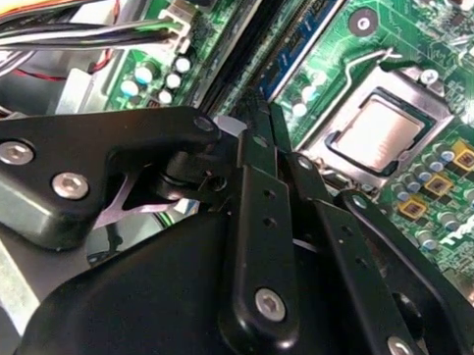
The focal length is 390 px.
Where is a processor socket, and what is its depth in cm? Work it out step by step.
Location: (368, 139)
Endpoints: (334, 169), (424, 86)
Size in pixels = √((424 - 334)² + (169 - 86)²) = 122 px
Actual size ≈ 5.6 cm
Depth = focal length · actual size / size in pixels = 390 · 5.6 / 122 = 17.9 cm
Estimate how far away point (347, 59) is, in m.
0.168
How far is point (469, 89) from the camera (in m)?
0.172
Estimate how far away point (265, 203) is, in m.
0.092
